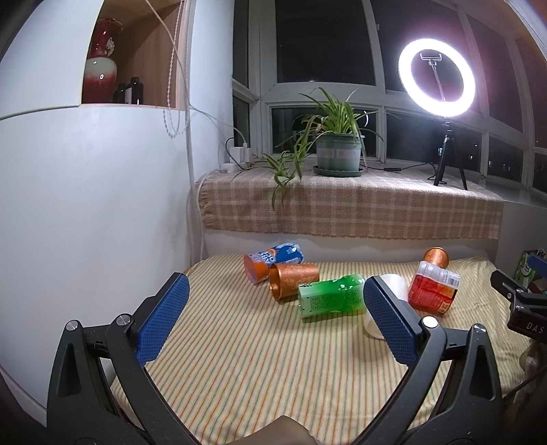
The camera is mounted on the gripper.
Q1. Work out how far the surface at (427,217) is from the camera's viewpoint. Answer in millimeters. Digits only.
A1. 429

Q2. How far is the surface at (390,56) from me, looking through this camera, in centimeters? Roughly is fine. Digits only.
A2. 83

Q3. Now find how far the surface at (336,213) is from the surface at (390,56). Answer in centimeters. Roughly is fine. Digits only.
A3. 113

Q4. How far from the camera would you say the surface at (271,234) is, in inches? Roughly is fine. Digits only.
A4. 21

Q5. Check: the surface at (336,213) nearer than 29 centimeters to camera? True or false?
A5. False.

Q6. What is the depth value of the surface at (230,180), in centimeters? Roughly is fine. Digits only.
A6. 52

